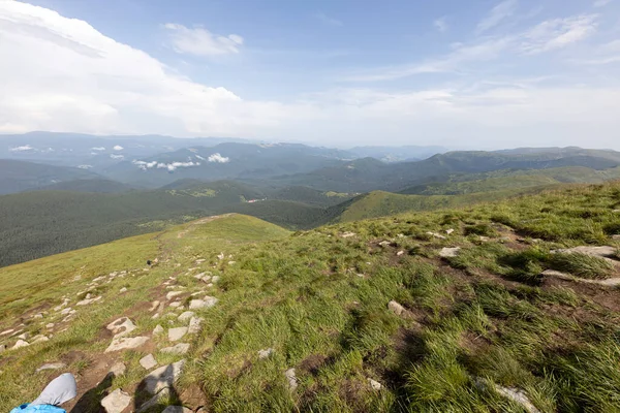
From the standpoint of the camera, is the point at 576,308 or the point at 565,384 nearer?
the point at 565,384

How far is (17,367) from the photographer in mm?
6414

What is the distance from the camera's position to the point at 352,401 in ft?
12.0

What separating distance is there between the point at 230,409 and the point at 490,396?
13.2 ft

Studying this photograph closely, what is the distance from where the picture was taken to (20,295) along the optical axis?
1001 inches

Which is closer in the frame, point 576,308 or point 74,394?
point 576,308

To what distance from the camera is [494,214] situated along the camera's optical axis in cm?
1237

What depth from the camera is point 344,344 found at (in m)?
5.08

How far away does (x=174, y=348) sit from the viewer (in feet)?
21.7

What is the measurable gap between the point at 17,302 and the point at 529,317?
35280 millimetres

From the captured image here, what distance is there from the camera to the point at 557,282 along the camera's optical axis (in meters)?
5.24

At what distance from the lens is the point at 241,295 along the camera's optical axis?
885 cm

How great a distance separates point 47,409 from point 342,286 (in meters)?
6.98

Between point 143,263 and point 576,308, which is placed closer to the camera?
point 576,308

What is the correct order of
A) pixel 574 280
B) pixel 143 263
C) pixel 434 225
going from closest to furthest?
pixel 574 280 < pixel 434 225 < pixel 143 263

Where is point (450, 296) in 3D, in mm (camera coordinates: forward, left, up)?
(5922, -3596, -2322)

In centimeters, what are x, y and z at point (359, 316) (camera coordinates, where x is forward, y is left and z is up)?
(597, -127, -285)

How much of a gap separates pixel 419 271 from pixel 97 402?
886cm

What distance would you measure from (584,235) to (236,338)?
11184mm

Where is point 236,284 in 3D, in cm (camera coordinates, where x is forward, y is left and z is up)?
(1009, 323, -341)

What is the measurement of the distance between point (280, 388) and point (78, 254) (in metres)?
81.7

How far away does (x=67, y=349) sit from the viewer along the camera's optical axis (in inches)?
279

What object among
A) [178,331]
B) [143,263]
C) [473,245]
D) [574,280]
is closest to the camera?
[574,280]
